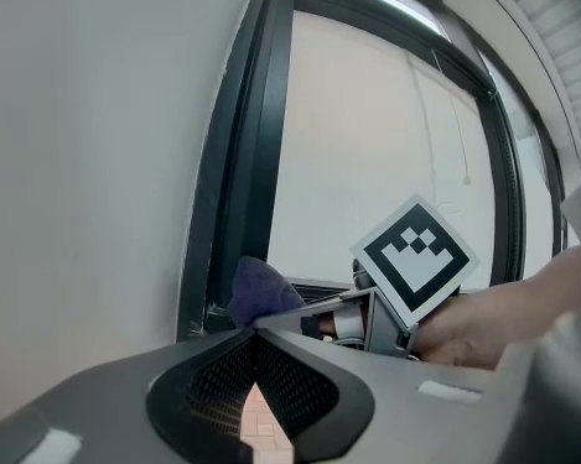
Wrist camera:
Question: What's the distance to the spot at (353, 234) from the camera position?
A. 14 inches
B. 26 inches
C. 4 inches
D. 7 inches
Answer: A

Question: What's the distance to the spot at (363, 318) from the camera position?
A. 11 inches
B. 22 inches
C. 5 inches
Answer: C

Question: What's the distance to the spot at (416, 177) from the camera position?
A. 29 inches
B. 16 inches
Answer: B

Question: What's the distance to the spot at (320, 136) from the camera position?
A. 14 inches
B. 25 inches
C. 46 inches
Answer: A

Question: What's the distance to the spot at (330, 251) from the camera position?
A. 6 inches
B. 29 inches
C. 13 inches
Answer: C

